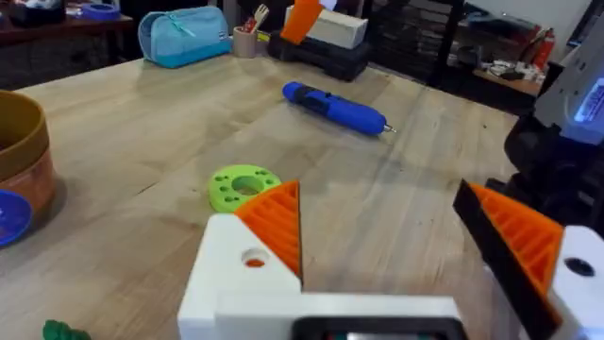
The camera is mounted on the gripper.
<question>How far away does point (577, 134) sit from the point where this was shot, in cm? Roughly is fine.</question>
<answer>31 centimetres.</answer>
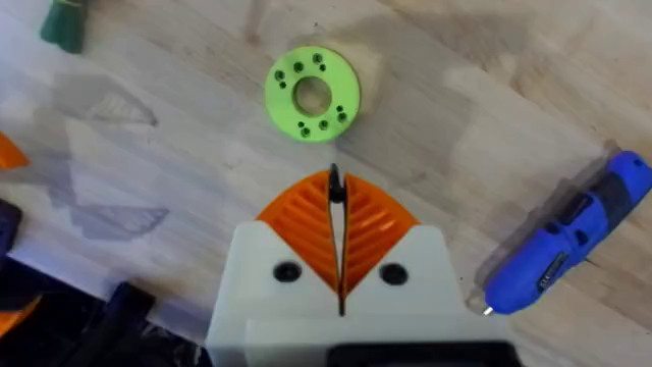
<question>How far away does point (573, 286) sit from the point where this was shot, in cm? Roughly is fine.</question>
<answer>43 centimetres.</answer>
